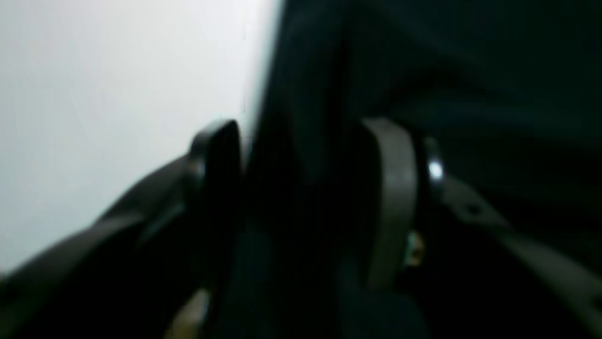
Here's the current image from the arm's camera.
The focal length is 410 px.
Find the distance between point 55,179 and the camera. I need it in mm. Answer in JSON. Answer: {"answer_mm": 151}
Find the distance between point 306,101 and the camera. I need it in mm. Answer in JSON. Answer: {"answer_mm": 147}
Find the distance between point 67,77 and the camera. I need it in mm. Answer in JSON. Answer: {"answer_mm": 152}
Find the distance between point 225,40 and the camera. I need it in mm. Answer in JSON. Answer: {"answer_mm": 158}
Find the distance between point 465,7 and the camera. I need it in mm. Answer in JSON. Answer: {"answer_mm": 161}
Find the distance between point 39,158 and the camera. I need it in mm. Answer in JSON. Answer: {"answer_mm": 150}
